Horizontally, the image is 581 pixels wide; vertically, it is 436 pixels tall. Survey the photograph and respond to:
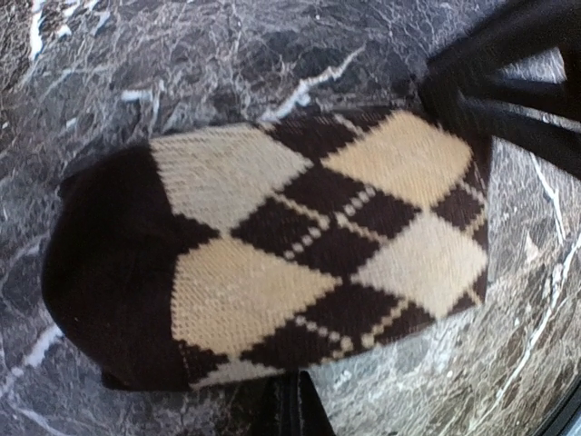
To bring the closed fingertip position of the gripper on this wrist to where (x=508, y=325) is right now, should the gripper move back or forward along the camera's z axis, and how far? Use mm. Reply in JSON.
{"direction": "forward", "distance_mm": 27}

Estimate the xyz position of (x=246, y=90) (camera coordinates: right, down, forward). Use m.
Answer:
(-0.012, -0.043, 0.099)

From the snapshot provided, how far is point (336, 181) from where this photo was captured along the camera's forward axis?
0.298ft

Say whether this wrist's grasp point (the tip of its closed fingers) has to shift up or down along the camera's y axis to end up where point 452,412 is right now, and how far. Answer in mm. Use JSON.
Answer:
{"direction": "down", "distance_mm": 36}

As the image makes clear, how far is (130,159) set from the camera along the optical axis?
0.267 ft

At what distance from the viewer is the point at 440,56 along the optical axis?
89 mm

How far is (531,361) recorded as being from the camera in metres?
0.121

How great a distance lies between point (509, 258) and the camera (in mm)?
118

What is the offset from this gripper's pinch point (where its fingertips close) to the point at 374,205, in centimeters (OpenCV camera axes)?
(2.6, -5.6, 0.2)

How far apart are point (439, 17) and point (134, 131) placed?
0.148 m

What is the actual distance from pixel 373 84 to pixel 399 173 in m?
0.040

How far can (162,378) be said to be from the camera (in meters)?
0.073

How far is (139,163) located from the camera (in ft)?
0.265

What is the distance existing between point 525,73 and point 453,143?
0.303 feet

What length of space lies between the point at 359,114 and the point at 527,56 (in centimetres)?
5.7

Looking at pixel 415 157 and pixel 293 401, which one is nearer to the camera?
pixel 293 401

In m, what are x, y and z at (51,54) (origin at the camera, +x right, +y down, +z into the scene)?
(-0.089, -0.063, 0.085)

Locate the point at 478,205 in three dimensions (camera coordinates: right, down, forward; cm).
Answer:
(7.2, -0.5, 10.0)

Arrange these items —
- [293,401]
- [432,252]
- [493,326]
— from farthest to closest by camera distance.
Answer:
[493,326] → [432,252] → [293,401]

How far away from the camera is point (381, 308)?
0.085 m

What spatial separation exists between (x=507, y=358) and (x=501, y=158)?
9.8cm

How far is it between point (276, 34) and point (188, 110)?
0.145 ft

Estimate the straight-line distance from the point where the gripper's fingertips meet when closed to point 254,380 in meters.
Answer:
0.012

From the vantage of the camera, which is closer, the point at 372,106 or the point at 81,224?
the point at 81,224

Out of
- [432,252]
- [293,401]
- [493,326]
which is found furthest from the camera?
[493,326]

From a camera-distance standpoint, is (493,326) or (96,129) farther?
(493,326)

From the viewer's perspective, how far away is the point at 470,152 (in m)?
0.102
